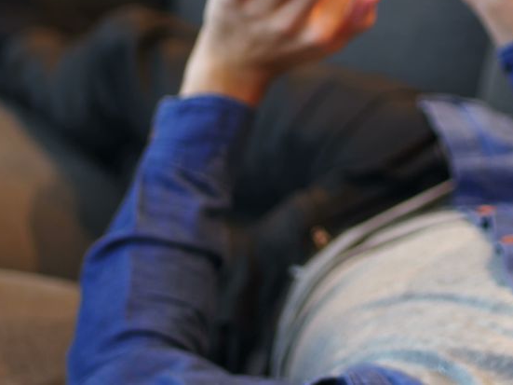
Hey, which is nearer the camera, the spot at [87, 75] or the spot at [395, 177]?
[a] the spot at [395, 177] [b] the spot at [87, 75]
a
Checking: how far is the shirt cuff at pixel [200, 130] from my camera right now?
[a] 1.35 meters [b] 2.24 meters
a
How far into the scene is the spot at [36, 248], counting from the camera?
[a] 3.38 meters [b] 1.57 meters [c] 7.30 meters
b
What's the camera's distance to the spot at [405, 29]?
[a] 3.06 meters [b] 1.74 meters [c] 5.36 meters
b
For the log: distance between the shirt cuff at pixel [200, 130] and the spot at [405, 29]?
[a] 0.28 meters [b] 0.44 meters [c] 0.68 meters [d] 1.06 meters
b
